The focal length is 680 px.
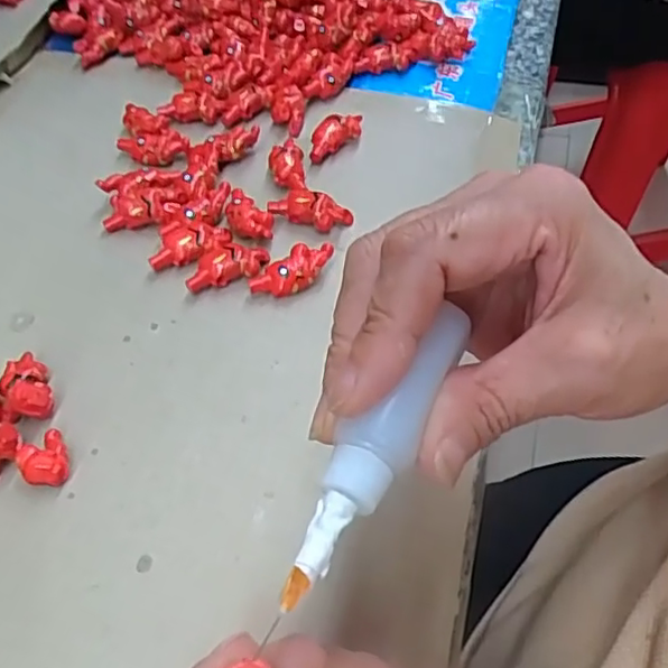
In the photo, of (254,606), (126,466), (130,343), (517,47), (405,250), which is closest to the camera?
(405,250)

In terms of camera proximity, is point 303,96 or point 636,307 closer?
point 636,307

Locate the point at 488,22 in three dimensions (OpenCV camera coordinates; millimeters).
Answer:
(105, -211, 459)

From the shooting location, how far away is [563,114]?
1.339 meters

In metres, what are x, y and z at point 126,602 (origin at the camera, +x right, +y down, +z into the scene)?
(-0.075, 0.097, 0.244)

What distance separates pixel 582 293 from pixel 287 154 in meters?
0.220

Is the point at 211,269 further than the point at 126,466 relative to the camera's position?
Yes

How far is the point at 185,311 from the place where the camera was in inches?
12.45

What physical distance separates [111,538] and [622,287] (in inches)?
7.91

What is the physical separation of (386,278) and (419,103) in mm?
267

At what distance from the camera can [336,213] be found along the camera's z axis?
1.122ft

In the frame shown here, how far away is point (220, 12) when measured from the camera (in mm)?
430

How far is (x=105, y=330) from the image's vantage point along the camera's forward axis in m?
0.311

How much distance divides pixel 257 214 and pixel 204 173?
0.143 feet

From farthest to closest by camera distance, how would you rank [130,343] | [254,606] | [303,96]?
[303,96] > [130,343] > [254,606]

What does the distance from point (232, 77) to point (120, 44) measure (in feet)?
0.312

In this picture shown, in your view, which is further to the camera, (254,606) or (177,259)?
(177,259)

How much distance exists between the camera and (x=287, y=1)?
16.98 inches

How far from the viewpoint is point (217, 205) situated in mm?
344

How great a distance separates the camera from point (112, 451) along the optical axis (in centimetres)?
27.8

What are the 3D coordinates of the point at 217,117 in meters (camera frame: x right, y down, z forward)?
(-0.067, -0.126, 0.393)

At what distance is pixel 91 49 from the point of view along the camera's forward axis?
0.427 m

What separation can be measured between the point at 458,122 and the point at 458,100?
0.052 ft
